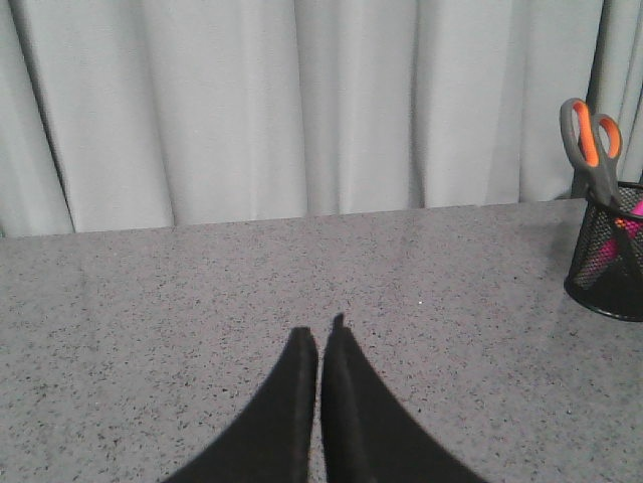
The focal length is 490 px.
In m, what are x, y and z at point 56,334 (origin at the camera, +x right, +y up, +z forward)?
(-0.211, -0.090, 0.398)

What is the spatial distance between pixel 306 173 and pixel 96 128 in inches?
9.17

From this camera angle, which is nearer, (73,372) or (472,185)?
(73,372)

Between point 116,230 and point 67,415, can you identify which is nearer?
point 67,415

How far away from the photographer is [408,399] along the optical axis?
0.340 m

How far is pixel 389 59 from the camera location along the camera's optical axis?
55.2 cm

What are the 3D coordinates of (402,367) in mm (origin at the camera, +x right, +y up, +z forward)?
(59, -108, 367)

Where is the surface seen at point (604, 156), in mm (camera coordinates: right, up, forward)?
(244, 56, 433)

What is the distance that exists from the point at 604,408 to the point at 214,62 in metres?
0.466

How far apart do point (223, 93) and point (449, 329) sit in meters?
0.341

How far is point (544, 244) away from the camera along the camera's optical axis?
1.803 feet

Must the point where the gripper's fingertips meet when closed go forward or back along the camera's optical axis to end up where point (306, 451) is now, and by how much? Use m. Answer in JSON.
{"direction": "back", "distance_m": 0.049}

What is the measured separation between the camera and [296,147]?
1.855 feet

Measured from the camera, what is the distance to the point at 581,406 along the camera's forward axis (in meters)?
0.336

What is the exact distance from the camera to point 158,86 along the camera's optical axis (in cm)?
53.6

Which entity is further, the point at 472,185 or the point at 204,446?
the point at 472,185

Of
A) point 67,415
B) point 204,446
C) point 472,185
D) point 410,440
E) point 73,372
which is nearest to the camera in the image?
point 410,440

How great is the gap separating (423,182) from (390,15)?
0.679 ft

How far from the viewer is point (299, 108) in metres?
0.549

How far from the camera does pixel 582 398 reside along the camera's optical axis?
0.342 meters

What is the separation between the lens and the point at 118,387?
1.139 feet

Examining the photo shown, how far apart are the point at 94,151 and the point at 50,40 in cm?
11.1

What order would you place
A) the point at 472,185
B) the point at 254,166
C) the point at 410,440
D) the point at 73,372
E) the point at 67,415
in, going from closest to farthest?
the point at 410,440, the point at 67,415, the point at 73,372, the point at 254,166, the point at 472,185

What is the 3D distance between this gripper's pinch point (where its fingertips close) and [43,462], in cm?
26.4

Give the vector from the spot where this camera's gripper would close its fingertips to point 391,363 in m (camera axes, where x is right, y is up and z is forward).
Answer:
(0.052, -0.073, 0.255)

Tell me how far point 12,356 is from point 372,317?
280 millimetres

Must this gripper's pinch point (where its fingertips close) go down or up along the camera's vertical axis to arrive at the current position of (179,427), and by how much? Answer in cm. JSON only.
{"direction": "down", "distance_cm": 9.7}
